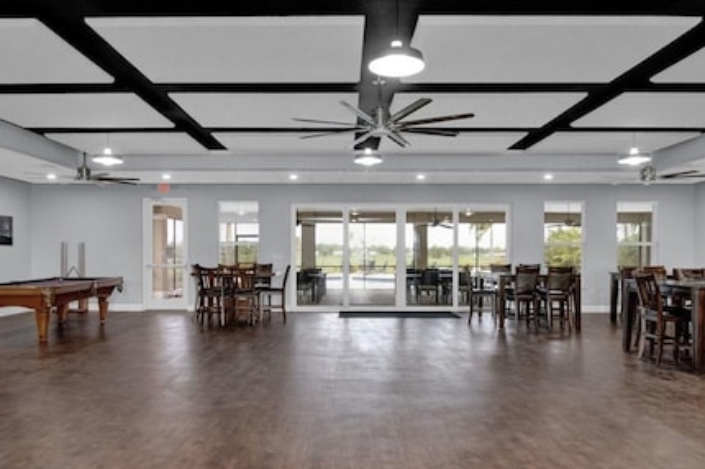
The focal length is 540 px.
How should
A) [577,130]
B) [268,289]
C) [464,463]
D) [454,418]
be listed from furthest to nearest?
[268,289] > [577,130] > [454,418] > [464,463]

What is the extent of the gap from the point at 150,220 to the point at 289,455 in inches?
353

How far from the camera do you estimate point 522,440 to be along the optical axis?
340 cm

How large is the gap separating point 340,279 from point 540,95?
20.7ft

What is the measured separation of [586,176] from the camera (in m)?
9.92

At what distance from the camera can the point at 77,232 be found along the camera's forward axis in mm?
10919

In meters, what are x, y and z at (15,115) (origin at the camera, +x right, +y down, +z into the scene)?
(-4.23, -1.48, 6.71)

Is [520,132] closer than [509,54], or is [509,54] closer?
[509,54]

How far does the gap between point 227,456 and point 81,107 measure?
16.2 ft

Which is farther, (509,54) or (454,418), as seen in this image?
(509,54)

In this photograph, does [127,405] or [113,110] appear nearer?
[127,405]

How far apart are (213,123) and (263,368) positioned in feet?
11.2

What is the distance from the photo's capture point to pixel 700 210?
36.4ft

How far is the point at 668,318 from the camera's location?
5.96m

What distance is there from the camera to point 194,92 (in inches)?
227

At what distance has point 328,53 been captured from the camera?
4696 millimetres

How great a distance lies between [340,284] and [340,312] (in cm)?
103

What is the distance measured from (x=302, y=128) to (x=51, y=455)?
530 cm

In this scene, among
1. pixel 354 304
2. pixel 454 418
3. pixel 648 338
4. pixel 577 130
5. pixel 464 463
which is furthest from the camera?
pixel 354 304

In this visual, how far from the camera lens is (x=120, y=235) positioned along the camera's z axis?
36.1 ft

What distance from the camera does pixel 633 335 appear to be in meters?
7.74

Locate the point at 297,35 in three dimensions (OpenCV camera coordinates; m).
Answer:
(-0.44, -1.55, 4.30)

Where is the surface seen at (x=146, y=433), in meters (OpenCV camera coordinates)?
(-1.33, 1.29, 3.41)
